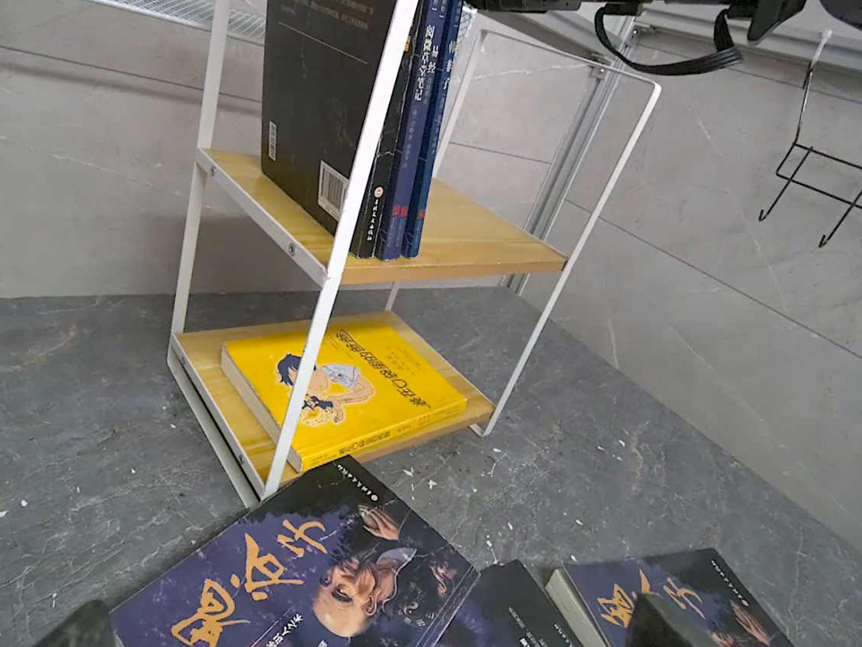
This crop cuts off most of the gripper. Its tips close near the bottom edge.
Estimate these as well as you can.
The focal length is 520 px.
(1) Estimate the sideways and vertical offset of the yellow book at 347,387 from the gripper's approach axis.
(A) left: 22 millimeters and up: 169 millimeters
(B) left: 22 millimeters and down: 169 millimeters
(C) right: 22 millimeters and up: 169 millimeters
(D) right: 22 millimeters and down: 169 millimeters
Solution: (B)
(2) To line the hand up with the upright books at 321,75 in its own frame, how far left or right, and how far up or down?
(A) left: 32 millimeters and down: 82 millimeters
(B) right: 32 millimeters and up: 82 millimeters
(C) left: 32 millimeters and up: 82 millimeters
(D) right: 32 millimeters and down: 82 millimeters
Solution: (C)
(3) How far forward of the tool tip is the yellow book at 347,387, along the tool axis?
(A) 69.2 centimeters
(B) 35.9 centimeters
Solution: (B)
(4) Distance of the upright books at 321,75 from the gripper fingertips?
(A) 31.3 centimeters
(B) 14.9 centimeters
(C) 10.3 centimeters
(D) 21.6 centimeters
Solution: (A)
